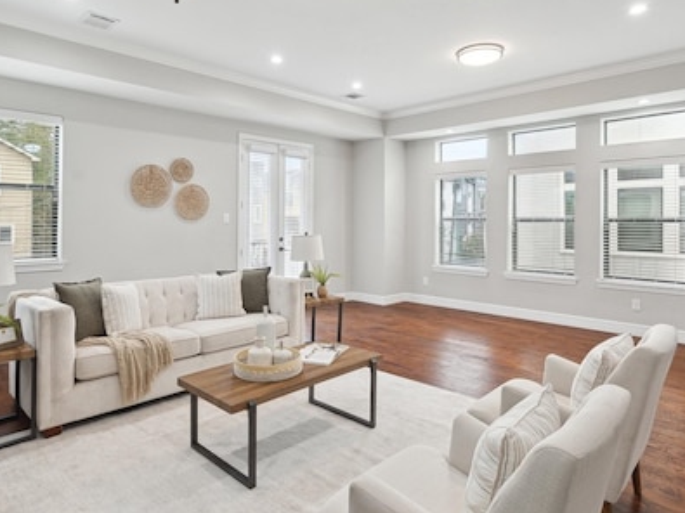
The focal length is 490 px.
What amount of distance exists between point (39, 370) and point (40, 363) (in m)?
0.04

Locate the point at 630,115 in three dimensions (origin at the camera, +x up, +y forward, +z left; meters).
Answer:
(1.68, 5.88, -3.37)

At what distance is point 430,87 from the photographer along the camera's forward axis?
20.2ft

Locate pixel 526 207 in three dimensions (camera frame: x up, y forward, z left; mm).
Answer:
(700, 6887, -2526)

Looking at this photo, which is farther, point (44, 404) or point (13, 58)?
point (13, 58)

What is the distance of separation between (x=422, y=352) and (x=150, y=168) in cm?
359

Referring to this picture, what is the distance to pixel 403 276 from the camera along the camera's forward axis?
8.21m

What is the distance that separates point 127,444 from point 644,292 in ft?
18.7

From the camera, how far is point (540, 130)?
670 centimetres

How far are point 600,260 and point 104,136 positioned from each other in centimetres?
597

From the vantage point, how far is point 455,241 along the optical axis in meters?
7.72

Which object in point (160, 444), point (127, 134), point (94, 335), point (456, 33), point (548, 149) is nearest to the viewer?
point (160, 444)

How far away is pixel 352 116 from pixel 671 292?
14.9 ft

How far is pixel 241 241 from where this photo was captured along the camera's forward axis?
6.42 m

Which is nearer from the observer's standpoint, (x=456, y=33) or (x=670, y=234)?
(x=456, y=33)

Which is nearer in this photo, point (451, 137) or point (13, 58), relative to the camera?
point (13, 58)

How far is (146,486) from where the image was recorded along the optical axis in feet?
7.95

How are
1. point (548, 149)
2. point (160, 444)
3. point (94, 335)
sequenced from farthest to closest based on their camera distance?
point (548, 149)
point (94, 335)
point (160, 444)

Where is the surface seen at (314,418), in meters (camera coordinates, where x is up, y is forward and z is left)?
(-1.08, 3.31, 0.20)

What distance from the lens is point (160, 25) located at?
4.02 m

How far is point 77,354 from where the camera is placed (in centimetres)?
305

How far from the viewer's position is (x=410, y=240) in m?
8.19

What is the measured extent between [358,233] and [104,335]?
17.1 feet
